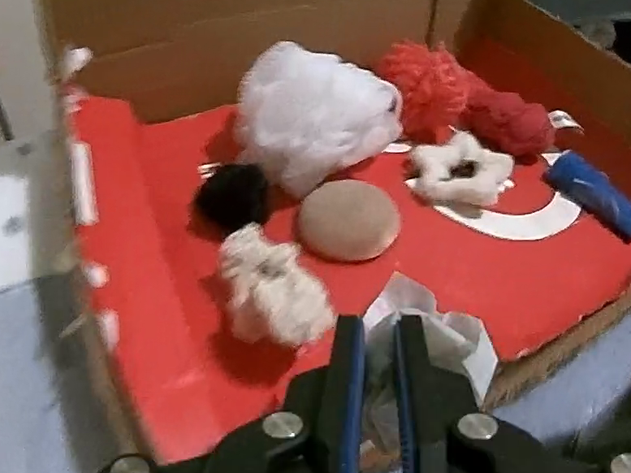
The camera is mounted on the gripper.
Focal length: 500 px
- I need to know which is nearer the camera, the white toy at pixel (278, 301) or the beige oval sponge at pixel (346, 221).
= white toy
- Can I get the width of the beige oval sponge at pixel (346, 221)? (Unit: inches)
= 2
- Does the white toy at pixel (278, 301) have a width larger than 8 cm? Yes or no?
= no
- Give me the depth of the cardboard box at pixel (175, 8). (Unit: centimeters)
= 27
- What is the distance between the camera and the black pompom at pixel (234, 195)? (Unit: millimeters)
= 243
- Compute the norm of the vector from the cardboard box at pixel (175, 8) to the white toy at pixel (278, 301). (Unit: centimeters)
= 20
